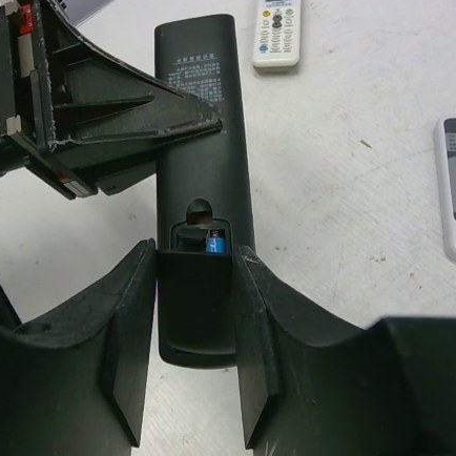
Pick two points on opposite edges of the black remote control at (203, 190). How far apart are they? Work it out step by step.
True size ≈ 4.5 cm
Edges: (158, 191), (249, 190)
Apparent size = √((249 - 158)² + (191 - 190)²) = 91 px
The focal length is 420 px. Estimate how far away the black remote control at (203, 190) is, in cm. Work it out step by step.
Distance from the camera = focal length × true size / apparent size = 420 × 4.5 / 91 = 20.8 cm
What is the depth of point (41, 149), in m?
0.190
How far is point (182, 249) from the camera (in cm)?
18.5
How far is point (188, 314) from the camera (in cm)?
16.9
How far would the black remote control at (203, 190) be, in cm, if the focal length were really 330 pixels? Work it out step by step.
Distance from the camera = focal length × true size / apparent size = 330 × 4.5 / 91 = 16.3 cm
